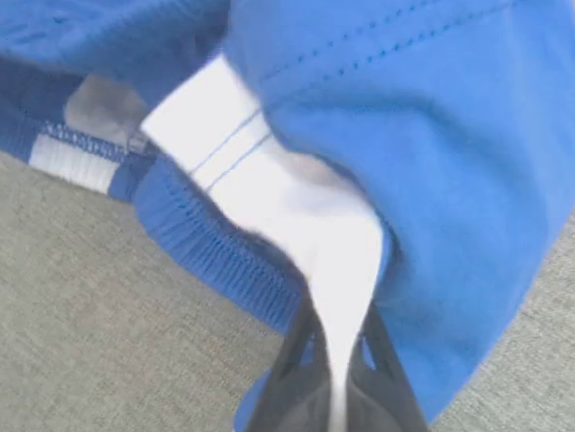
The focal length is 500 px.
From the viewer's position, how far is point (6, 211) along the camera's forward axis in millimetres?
181

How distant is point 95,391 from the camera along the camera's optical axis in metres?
0.159

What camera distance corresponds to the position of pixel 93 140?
167mm

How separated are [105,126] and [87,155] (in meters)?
0.012

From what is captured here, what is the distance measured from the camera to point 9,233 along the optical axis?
0.585ft

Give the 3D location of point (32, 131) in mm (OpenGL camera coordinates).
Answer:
(-80, 26, -163)

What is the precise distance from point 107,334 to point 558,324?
0.144 m

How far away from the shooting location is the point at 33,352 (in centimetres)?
16.6

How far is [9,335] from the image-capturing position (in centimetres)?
16.9

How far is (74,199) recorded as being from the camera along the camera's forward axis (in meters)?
0.178

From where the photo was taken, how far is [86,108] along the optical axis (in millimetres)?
164

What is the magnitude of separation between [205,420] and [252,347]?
0.027 m

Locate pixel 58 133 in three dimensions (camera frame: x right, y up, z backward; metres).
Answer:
(-0.073, 0.026, -0.166)

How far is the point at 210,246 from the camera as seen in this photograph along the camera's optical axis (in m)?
0.132

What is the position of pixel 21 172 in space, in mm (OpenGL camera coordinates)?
(-95, 15, -184)
